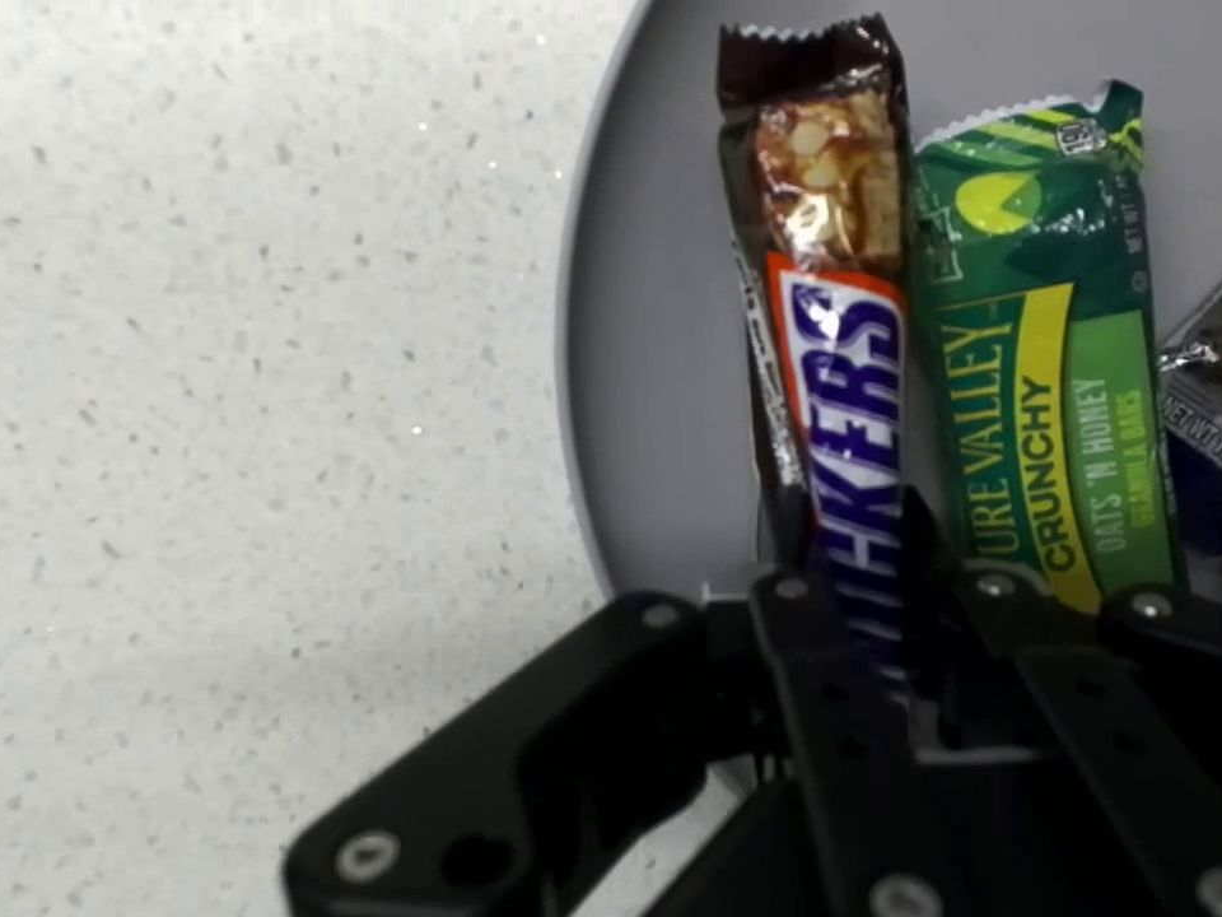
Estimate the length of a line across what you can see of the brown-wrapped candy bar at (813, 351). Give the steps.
True size ≈ 2.5 cm
Edges: (751, 353), (904, 349)
Size in the image = sqrt((904 - 751)^2 + (353 - 349)^2) = 153 px
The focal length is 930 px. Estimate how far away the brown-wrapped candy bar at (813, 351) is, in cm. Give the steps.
Distance = focal length * true size / size in the image = 930 * 2.5 / 153 = 15.2 cm
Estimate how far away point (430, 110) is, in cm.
18.5
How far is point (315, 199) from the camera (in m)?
0.187
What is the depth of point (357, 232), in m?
0.188
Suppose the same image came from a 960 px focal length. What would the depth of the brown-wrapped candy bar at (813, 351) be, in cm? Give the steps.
Distance = focal length * true size / size in the image = 960 * 2.5 / 153 = 15.7 cm
